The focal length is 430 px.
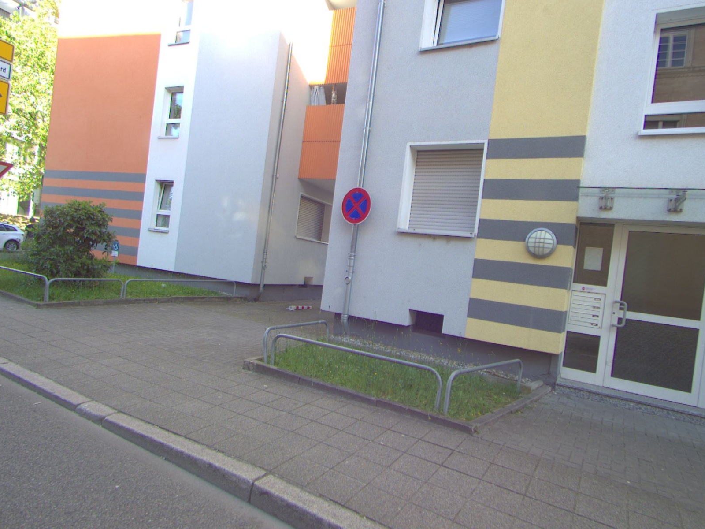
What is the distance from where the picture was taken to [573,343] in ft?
19.6

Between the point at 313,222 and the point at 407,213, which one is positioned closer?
the point at 407,213

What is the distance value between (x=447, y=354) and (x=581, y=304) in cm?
198

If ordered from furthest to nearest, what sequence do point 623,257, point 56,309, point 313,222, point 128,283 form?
point 313,222, point 128,283, point 56,309, point 623,257

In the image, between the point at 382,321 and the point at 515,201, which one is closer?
the point at 515,201

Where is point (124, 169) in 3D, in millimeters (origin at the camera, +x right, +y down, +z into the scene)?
(-7414, -2948, 14354)

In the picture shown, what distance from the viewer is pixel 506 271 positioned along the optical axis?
6.02 meters

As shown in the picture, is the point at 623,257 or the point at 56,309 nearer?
the point at 623,257

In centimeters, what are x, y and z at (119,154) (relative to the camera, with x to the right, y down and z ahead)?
(-765, -346, 1451)

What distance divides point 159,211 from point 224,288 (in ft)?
11.9

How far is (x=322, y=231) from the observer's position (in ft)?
51.2

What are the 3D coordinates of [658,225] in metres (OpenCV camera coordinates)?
(3.94, -0.47, 5.54)

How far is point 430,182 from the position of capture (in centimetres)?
704

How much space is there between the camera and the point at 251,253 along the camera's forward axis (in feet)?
39.3

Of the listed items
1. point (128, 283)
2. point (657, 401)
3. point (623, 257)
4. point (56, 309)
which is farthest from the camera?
point (128, 283)

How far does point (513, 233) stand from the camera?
6025 mm

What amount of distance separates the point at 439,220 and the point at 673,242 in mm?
3527

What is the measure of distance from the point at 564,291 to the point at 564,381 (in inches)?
47.3

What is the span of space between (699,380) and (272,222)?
33.0 feet

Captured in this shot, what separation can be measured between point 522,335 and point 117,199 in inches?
534

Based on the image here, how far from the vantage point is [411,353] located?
6.76m

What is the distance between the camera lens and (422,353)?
22.1ft

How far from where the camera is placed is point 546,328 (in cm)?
572
